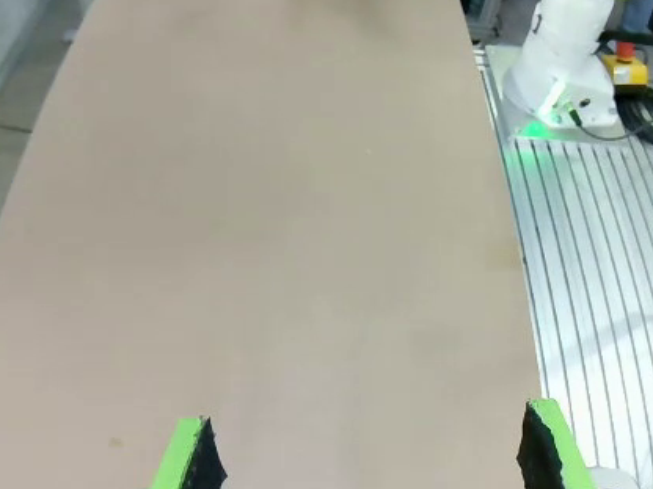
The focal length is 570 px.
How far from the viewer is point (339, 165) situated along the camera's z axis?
66.8 cm

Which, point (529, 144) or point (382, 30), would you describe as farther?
point (529, 144)

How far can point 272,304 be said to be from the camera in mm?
565

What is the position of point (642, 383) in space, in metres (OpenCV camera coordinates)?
(0.442, 0.191, 0.692)

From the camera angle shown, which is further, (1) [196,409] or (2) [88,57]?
(2) [88,57]

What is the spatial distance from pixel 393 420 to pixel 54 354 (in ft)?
1.112

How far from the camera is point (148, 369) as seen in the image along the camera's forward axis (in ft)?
1.703

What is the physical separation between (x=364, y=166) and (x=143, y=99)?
1.006ft

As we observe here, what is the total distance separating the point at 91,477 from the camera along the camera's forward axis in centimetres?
45.7

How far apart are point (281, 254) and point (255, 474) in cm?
23.0

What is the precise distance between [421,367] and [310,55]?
46.7cm

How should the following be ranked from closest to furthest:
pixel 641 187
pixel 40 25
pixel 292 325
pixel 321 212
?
pixel 292 325, pixel 321 212, pixel 641 187, pixel 40 25

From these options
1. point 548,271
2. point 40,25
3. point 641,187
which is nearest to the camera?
point 548,271

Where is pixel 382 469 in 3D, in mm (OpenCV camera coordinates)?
(51, 203, 484)

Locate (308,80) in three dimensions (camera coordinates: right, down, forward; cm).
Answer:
(-2.4, -22.1, 74.4)

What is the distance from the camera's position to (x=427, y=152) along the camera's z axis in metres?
0.690

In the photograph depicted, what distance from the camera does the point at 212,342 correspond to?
539 mm

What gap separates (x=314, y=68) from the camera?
2.493ft

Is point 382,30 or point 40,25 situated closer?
point 382,30

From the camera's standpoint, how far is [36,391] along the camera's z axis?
49.5cm

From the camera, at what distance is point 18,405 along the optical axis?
0.485 metres

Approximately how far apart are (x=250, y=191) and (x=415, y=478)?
356 mm

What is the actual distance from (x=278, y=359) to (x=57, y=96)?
19.11 inches
